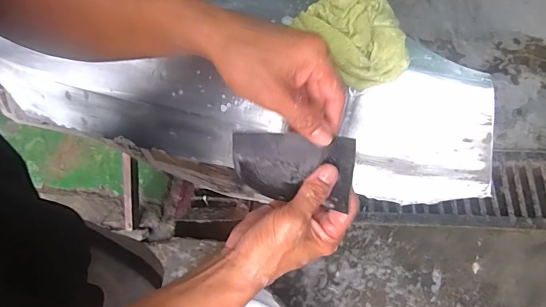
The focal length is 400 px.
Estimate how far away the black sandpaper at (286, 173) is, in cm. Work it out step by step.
Opposite edges: (232, 159), (353, 174)
True size ≈ 11.3 cm
Apparent size = √((353 - 232)² + (174 - 159)²) = 122 px
Depth = focal length × true size / apparent size = 400 × 11.3 / 122 = 37.0 cm
